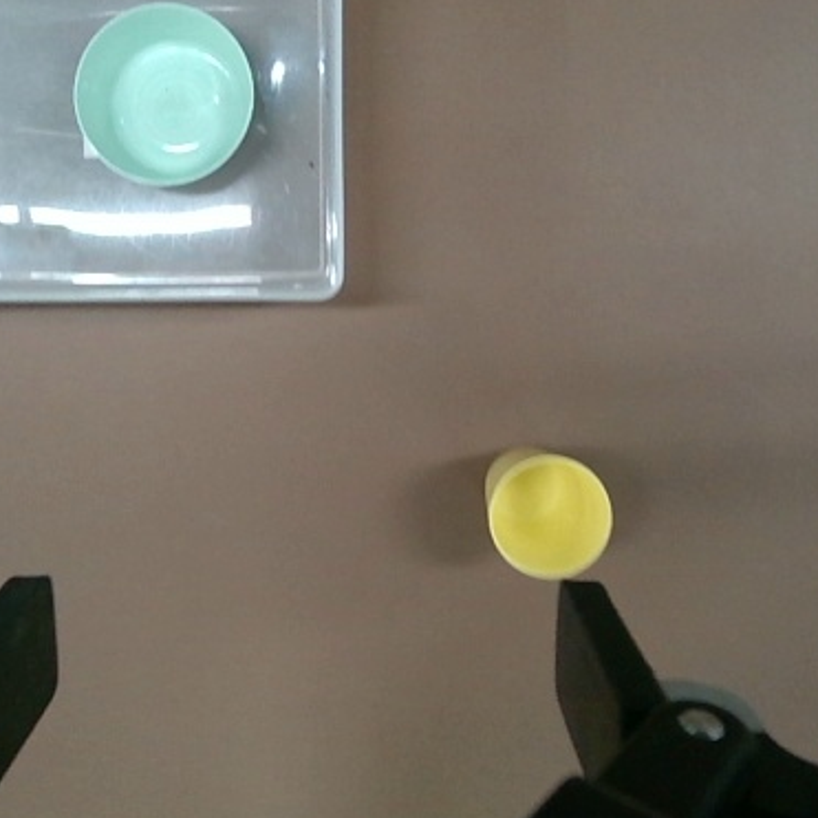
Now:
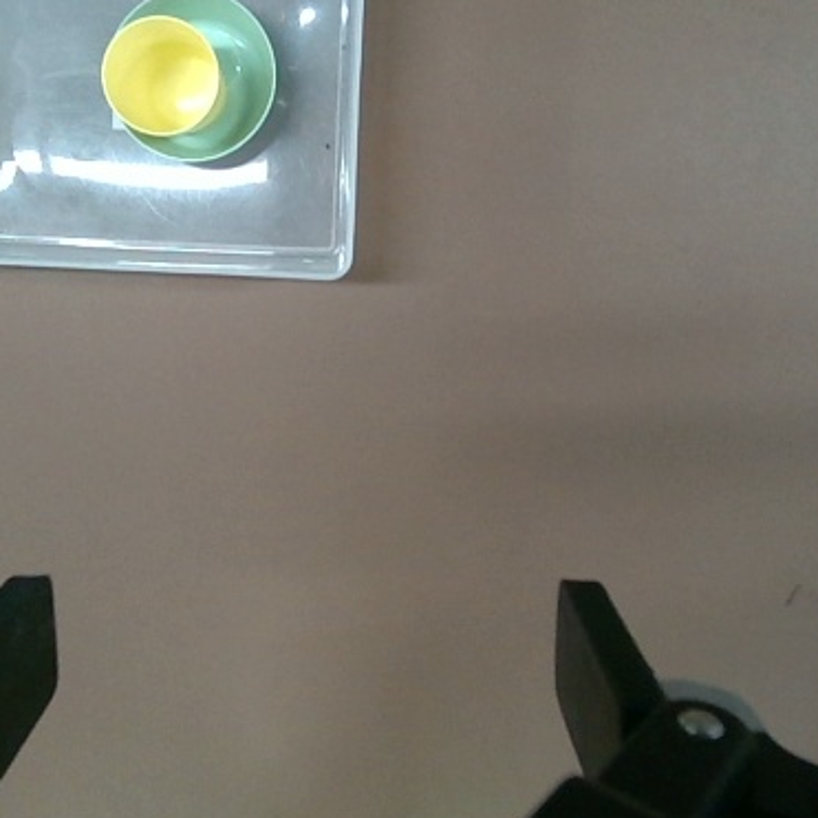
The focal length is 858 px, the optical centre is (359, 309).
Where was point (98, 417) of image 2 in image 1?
[79, 465]
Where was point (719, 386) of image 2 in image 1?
[740, 398]
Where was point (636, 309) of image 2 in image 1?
[646, 321]
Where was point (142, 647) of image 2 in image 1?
[135, 714]
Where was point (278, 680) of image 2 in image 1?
[285, 743]
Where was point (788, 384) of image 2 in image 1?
[811, 392]
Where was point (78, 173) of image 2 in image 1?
[49, 205]
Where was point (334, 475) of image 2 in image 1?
[334, 514]
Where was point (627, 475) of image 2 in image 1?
[648, 498]
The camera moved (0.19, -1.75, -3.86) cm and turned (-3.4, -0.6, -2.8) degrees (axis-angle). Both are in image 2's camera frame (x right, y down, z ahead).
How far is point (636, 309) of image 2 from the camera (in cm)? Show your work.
In image 1: (646, 321)
Lens distortion: small
Without the rotation = (646, 321) rotated by (3.4, 0.6, 2.8) degrees = (656, 284)
Shift in y = 284 - 309 = -25 px
Pixels from centre = 284 - 309 = -25 px
Depth = (focal length · move down - pixels from centre · move ahead) / shift = (858 · (-1.75) - (-25) · (-3.86)) / (-25) = (-1501.5 - 96.5) / (-25) = -1598 / (-25) = 63.9 cm
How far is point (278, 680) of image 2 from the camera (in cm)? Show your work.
In image 1: (285, 743)
Lens distortion: small
Without the rotation = (285, 743) rotated by (3.4, 0.6, 2.8) degrees = (277, 677)
Shift in y = 677 - 680 = -3 px, too small to triangulate
Depth ≈ 68.3 cm
